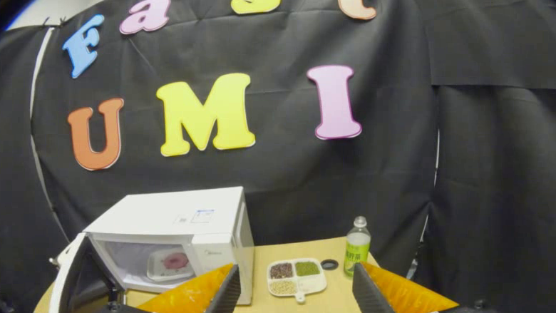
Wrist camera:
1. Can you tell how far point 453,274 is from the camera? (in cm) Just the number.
64.8
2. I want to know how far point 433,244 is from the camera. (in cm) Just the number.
82.9
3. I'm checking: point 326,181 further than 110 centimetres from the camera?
No
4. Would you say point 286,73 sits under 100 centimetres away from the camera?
Yes
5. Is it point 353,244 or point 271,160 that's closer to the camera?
point 353,244
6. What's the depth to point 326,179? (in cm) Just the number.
82.9
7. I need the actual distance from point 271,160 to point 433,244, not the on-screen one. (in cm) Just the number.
88.7
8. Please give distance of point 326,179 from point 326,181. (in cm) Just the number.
1.0
